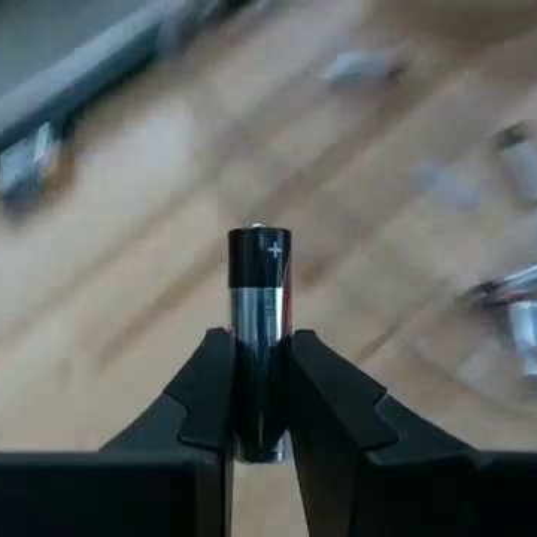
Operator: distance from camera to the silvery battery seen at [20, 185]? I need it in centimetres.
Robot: 28.8 cm
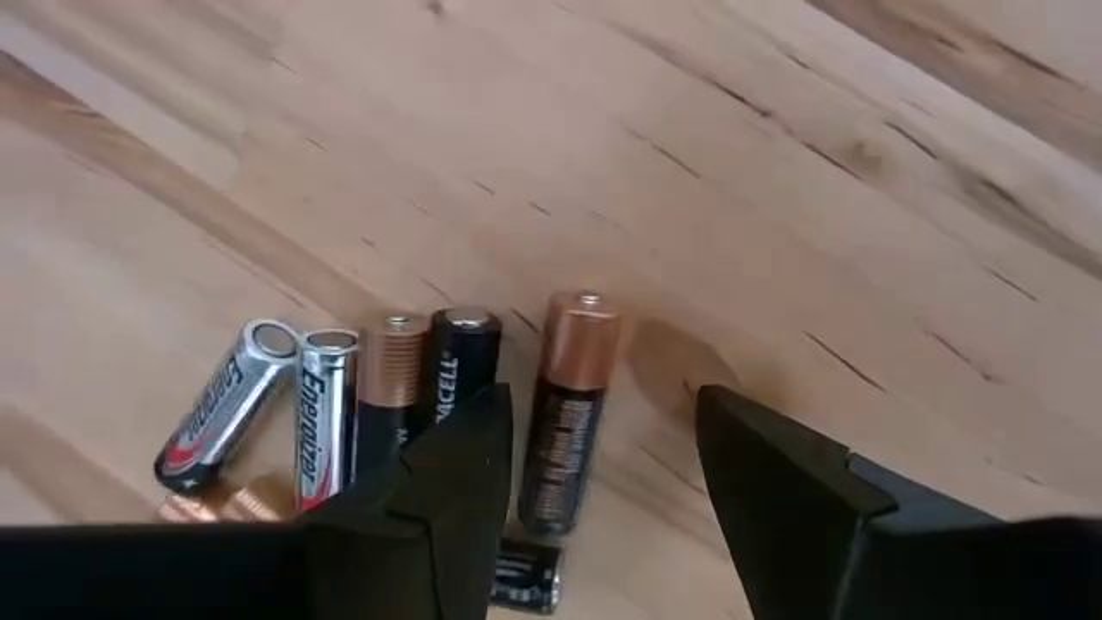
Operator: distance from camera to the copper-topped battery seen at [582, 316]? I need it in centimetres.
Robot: 10.1 cm
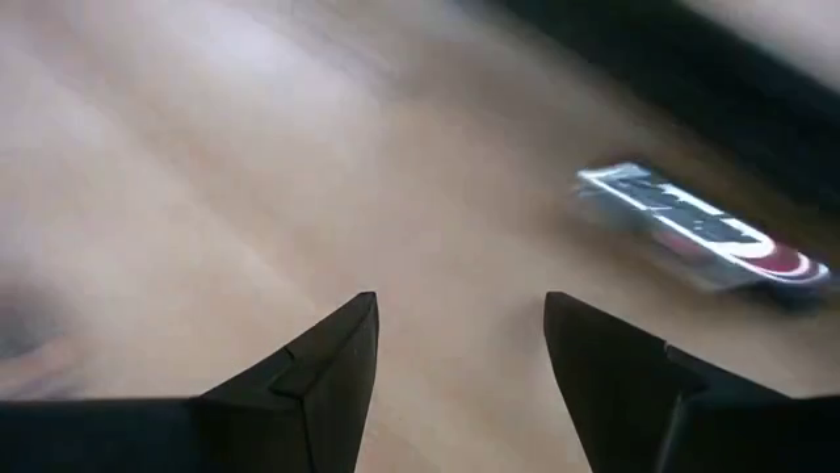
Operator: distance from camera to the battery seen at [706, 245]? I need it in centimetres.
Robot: 8.1 cm
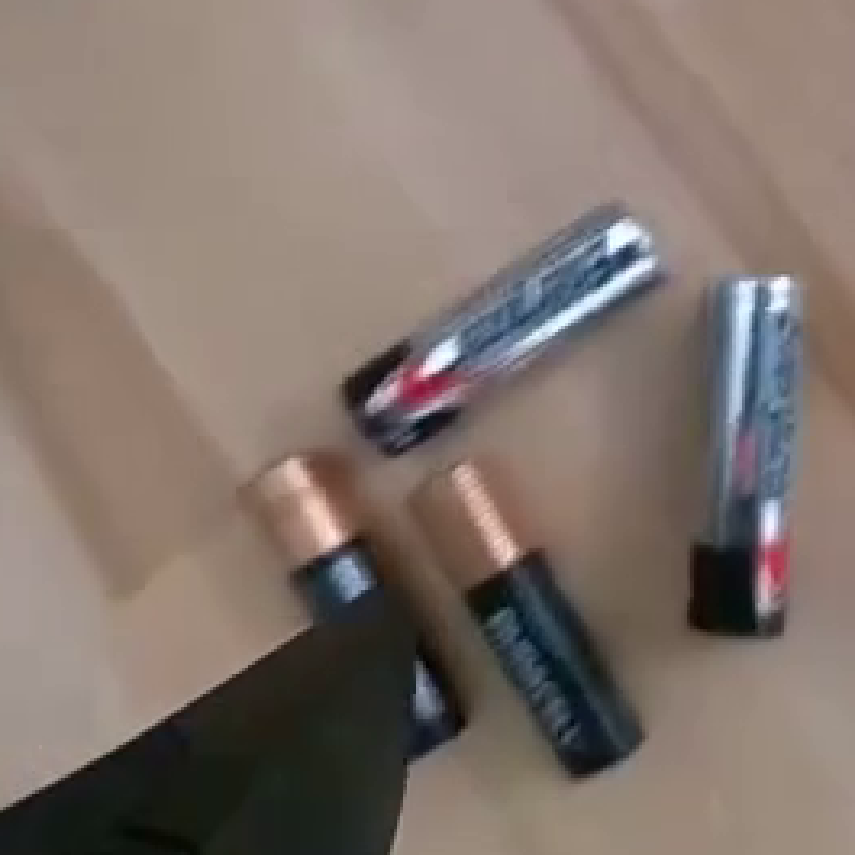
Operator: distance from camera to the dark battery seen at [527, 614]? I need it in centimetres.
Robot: 15.4 cm
